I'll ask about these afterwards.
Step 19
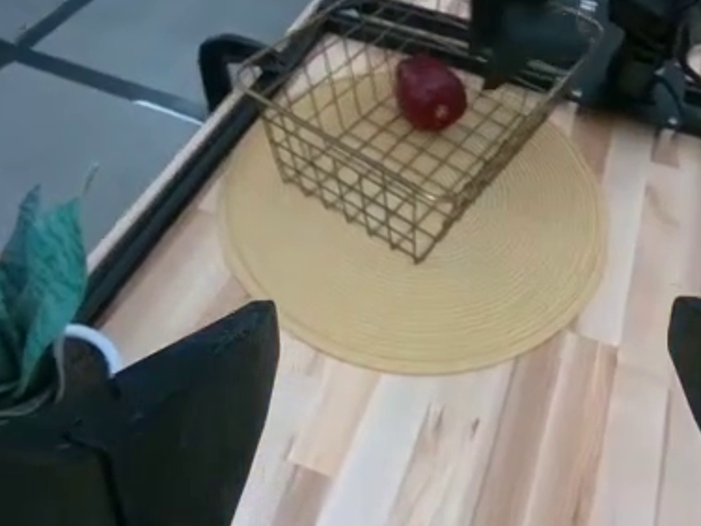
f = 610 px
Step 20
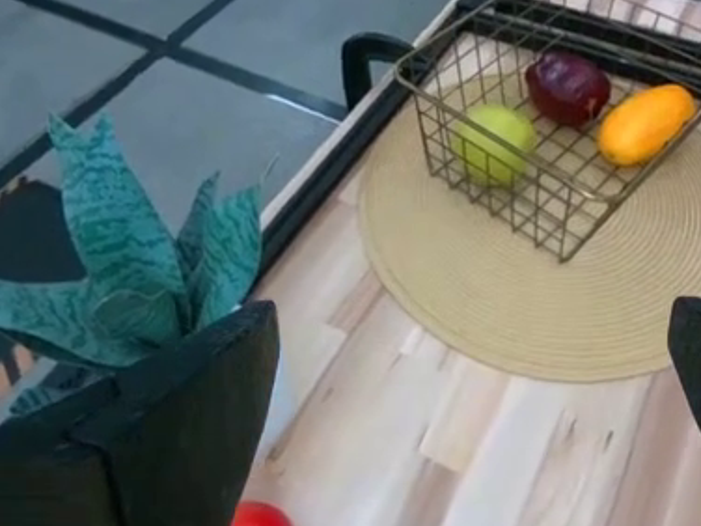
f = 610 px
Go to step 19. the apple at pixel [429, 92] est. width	73 millimeters
